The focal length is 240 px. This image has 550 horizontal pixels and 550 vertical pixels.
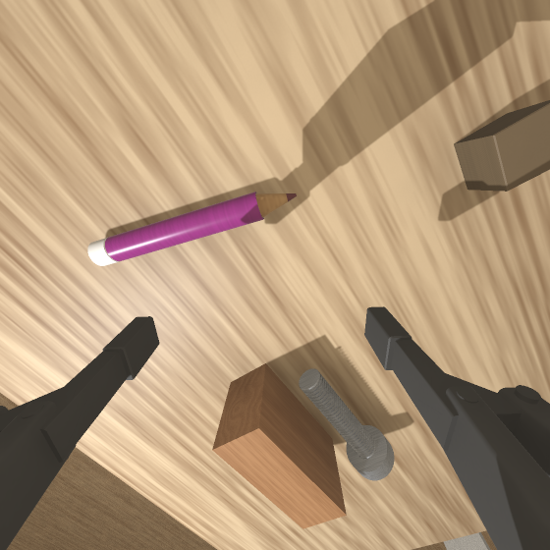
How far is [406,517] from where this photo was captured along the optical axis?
281 mm

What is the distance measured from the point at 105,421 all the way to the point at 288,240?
262 mm

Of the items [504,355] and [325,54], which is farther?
[504,355]

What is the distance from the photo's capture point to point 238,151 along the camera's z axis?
14.7 centimetres

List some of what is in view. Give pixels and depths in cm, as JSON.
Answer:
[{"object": "block", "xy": [280, 448], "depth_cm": 15.9}, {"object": "cube", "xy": [507, 149], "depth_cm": 11.6}, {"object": "bolt", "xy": [366, 448], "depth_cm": 20.0}, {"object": "marker", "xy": [187, 227], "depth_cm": 14.8}]

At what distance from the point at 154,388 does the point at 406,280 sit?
0.777ft

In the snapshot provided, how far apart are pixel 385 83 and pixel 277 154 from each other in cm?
6.9

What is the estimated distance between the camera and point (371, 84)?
133 millimetres

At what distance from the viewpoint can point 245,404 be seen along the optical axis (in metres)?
0.179

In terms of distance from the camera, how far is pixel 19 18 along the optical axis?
0.420ft

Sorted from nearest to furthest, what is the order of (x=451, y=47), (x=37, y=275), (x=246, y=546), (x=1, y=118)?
1. (x=451, y=47)
2. (x=1, y=118)
3. (x=37, y=275)
4. (x=246, y=546)

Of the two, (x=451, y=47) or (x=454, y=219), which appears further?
(x=454, y=219)

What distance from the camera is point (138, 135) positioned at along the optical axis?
14.6cm

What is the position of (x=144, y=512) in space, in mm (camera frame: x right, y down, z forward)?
(-1051, 1916, 1921)

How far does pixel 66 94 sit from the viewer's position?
140mm

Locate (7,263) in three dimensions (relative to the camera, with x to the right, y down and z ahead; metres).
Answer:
(-0.204, -0.009, 0.181)

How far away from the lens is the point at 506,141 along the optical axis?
11.5cm

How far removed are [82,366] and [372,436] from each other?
0.271 m
